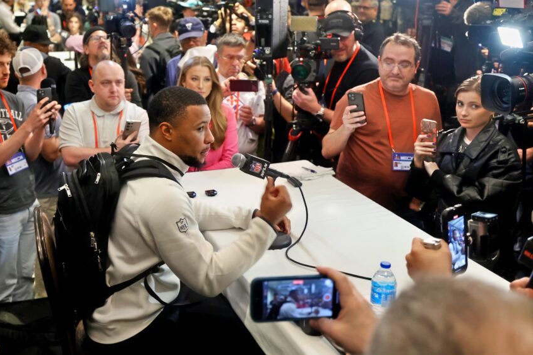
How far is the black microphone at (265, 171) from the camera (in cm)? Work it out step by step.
Opposite edges: (231, 160), (301, 183)
Physical size parallel to the image plane ≈ 30.3 cm
Apparent size = √((301 − 231)² + (183 − 160)²) = 74 px
Focal length ≈ 630 px
Distance = focal length × physical size ÷ apparent size = 630 × 30.3 ÷ 74 = 258.0 cm
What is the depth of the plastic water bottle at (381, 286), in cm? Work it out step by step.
Opposite edges: (385, 261), (381, 311)
Physical size parallel to the image plane ≈ 15.9 cm
Apparent size = √((385 − 381)² + (311 − 261)²) = 50 px
Distance = focal length × physical size ÷ apparent size = 630 × 15.9 ÷ 50 = 200.3 cm
